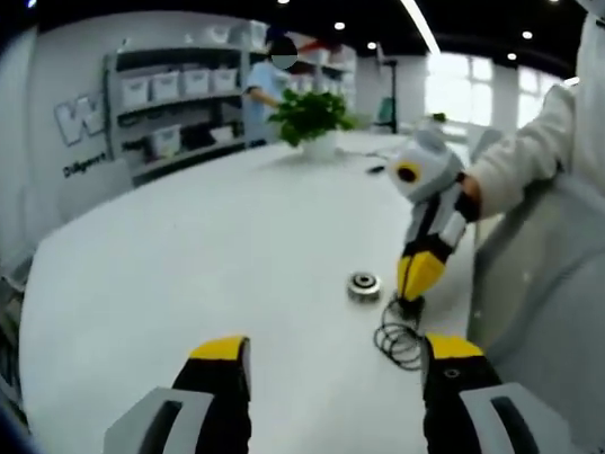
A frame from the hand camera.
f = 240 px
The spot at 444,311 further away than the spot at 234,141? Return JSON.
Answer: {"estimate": false}
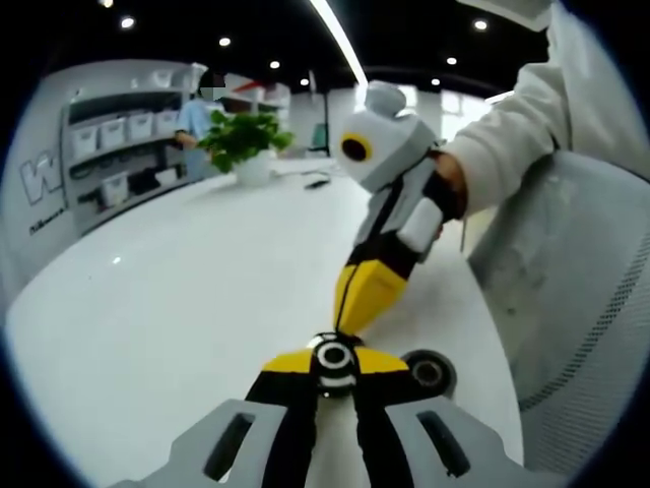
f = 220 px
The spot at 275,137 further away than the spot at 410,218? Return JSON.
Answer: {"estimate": true}
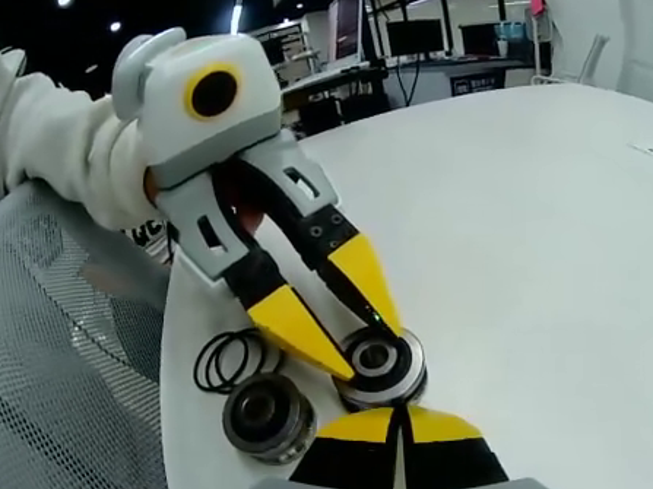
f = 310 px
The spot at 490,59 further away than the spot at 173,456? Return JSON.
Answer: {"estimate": true}
